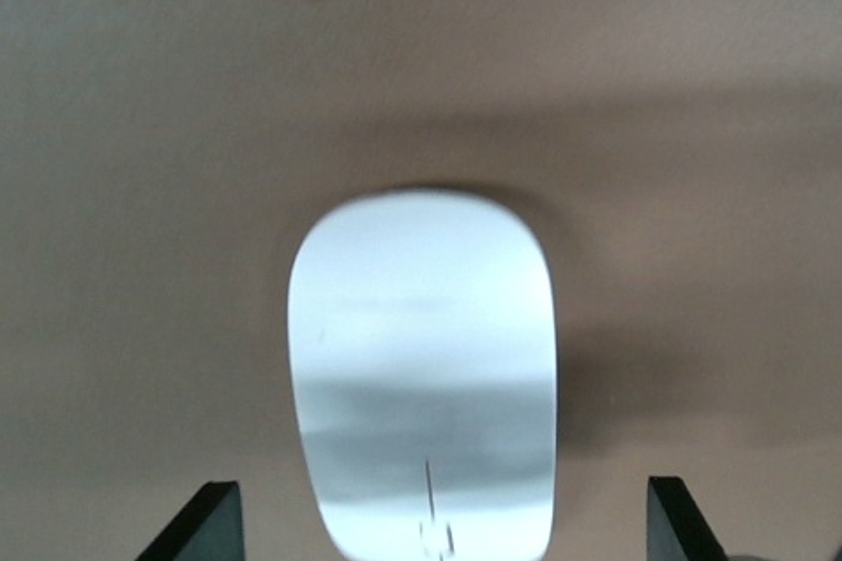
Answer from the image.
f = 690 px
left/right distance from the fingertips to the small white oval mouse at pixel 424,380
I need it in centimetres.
left 0.4cm
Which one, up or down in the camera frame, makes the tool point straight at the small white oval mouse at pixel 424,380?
up
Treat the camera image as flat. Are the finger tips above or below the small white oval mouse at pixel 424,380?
below
